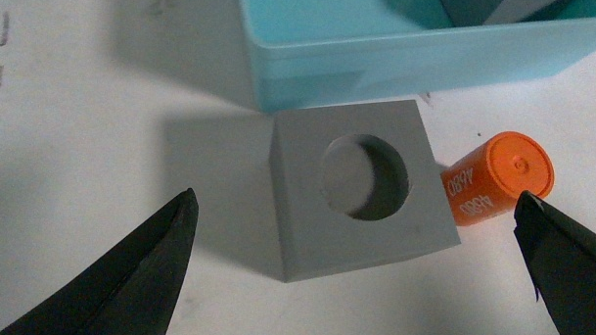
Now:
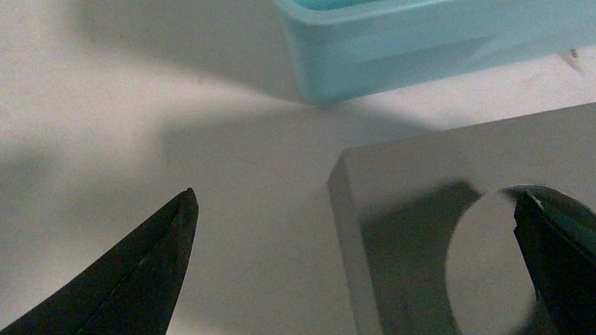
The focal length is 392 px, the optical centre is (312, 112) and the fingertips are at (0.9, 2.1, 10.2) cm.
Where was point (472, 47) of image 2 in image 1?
[356, 78]
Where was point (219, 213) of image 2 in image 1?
[198, 174]
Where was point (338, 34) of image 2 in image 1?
[278, 56]
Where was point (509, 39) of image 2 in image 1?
[377, 75]
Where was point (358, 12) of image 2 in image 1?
[291, 44]
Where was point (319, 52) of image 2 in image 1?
[267, 67]
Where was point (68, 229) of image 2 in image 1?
[99, 180]
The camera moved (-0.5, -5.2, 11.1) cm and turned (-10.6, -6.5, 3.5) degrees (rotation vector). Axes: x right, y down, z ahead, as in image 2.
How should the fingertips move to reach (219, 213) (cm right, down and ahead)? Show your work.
Match in image 1: (198, 174)
Lens distortion: small
Corrected for the turn = (198, 174) rotated by (10.6, 6.5, -3.5) degrees = (248, 106)
Disparity in y = 106 - 213 = -107 px
Pixels from centre = 106 - 112 = -6 px
Depth = (focal length × move down - pixels from centre × move ahead) / disparity = (392 × (-5.2) - (-6) × 11.1) / (-107) = (-2038.4 - (-66.6)) / (-107) = -1971.8 / (-107) = 18.4 cm
Right of the camera = (x - centre x) × depth / focal length = (219 - 312) × 18.4 / 392 = -4.4 cm
Down from the camera = (y - centre y) × depth / focal length = (213 - 112) × 18.4 / 392 = 4.7 cm
Offset = (right, down, depth) - fingertips = (-4.4, 4.7, 18.4) - (0.9, 2.1, 10.2) = (-5.3, 2.6, 8.2) cm
Between the fingers? no
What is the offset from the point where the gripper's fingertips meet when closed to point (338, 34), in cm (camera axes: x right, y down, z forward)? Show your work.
Match in image 1: (278, 56)
Lens distortion: small
Corrected for the turn = (278, 56) rotated by (10.6, 6.5, -3.5) degrees = (316, -20)
Disparity in y = -20 - 34 = -54 px
Pixels from centre = -20 - 112 = -132 px
Depth = (focal length × move down - pixels from centre × move ahead) / disparity = (392 × (-5.2) - (-132) × 11.1) / (-54) = (-2038.4 - (-1465.2)) / (-54) = -573.2 / (-54) = 10.6 cm
Right of the camera = (x - centre x) × depth / focal length = (338 - 312) × 10.6 / 392 = 0.7 cm
Down from the camera = (y - centre y) × depth / focal length = (34 - 112) × 10.6 / 392 = -2.1 cm
Offset = (right, down, depth) - fingertips = (0.7, -2.1, 10.6) - (0.9, 2.1, 10.2) = (-0.2, -4.2, 0.4) cm
Between the fingers? no
